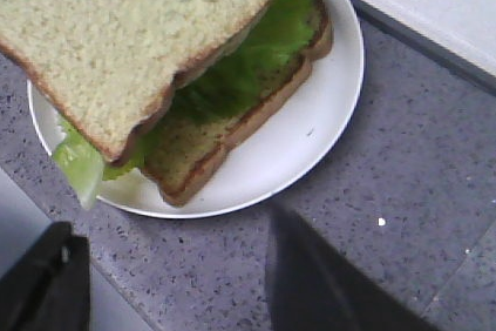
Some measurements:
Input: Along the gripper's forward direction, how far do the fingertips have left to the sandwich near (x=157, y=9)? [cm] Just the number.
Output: 14.9
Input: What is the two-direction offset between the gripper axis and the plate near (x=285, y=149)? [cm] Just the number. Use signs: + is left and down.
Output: (-5.8, 5.6)
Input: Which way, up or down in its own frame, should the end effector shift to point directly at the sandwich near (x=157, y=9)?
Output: up
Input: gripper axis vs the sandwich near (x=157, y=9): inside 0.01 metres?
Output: No
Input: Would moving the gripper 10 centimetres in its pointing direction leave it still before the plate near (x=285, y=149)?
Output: Yes
